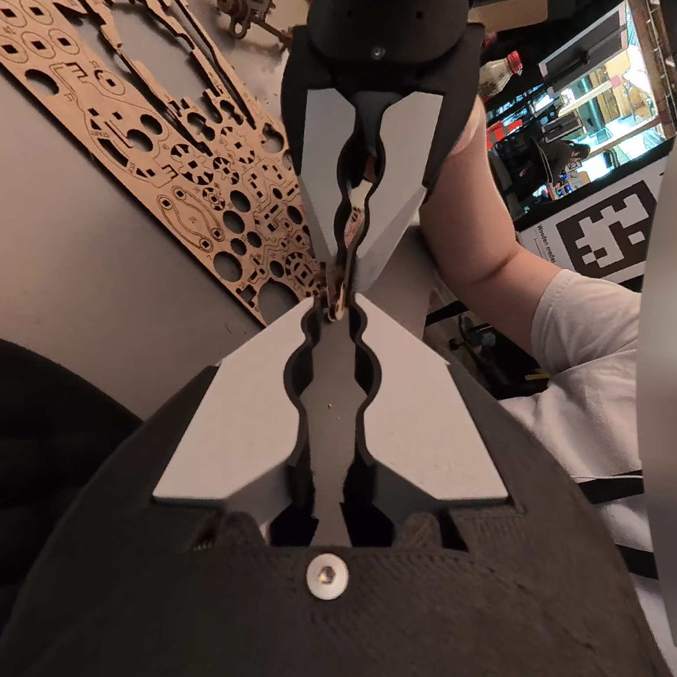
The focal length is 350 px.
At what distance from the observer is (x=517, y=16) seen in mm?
1088

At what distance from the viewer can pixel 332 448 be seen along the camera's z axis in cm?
19.6

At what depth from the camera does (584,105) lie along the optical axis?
4.621m

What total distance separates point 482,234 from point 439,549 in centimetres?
36.3

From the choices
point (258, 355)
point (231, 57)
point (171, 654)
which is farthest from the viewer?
point (231, 57)

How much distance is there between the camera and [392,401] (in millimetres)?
85

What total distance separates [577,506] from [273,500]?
0.056 m

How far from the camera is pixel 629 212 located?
2.128 feet

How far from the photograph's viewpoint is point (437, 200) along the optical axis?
341 mm

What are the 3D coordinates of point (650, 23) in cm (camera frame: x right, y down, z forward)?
(394.9, -397.5, 437.0)

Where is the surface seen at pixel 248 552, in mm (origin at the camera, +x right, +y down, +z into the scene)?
(-13, 32, 54)

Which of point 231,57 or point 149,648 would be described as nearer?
point 149,648

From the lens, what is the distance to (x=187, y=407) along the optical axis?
0.084 metres

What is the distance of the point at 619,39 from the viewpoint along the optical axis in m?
1.414

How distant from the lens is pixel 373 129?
7.44 inches

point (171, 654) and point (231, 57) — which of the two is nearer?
point (171, 654)

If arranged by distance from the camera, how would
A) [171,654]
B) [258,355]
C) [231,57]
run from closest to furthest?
[171,654] < [258,355] < [231,57]

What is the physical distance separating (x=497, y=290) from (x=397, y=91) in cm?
28.6

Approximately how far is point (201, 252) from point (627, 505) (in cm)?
33.1

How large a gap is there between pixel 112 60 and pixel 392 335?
18.7 centimetres

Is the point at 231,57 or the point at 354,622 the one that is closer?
the point at 354,622

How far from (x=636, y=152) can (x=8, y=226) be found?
6660 millimetres

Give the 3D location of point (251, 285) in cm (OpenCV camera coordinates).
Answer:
(-4.5, -2.8, 18.3)
